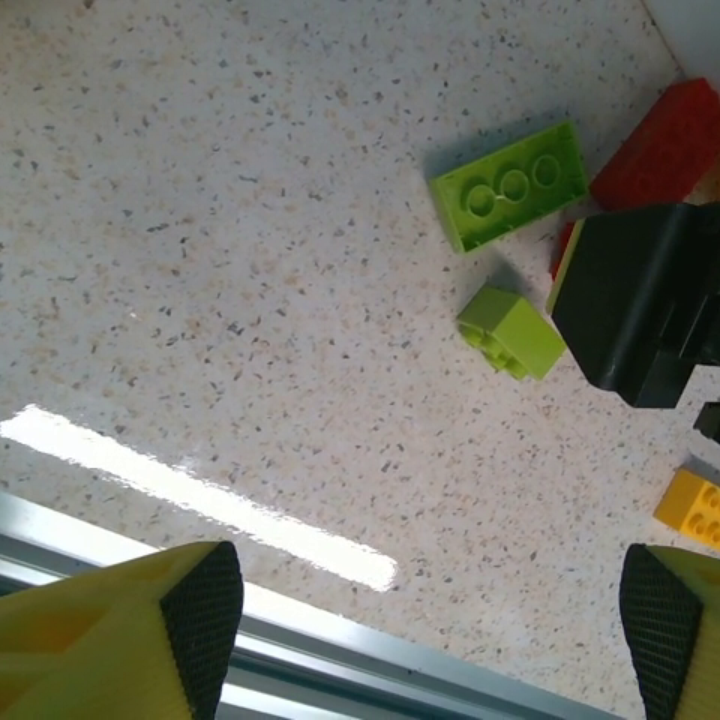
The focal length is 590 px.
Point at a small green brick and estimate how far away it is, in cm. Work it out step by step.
Location: (513, 332)
Edges: (473, 298), (549, 370)
Apparent size = sqrt((549 - 473)**2 + (370 - 298)**2) = 105 px
Physical size ~ 4.3 cm
Distance from the camera = focal length * physical size / apparent size = 590 * 4.3 / 105 = 24.2 cm
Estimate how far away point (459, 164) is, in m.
0.233
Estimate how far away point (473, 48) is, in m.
0.225
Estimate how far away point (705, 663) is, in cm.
6.7
